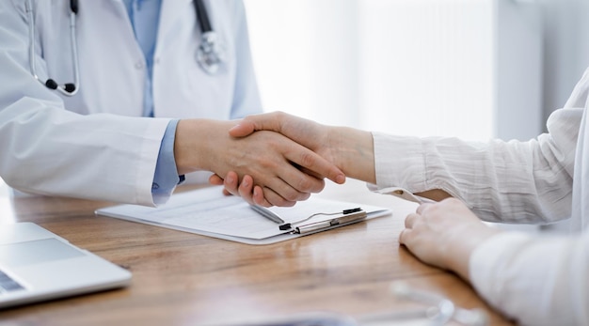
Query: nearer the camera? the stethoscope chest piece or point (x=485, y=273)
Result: point (x=485, y=273)
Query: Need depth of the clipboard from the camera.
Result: 40.3 in
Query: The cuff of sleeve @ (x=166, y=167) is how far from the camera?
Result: 41.5 in
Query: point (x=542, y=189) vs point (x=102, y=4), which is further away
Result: point (x=102, y=4)
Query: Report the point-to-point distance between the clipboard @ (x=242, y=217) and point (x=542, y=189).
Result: 14.3 in
